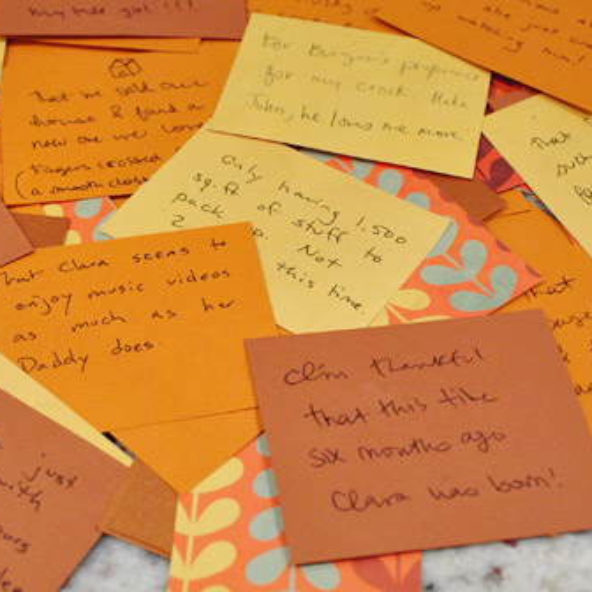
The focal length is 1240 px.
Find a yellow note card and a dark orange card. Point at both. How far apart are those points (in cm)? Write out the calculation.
Yellow note card: at (293, 226), depth ≈ 43.8 cm
Dark orange card: at (427, 437), depth ≈ 39.0 cm
Difference across the image ≈ 7.9 cm
Depth difference = 43.8 − 39.0 = 4.8 cm
Straight-line distance = √(difference across the image² + depth difference²) = √(7.9² + 4.8²) = 9.2 cm
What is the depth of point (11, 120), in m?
0.465
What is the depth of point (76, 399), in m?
0.402
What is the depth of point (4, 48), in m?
0.486
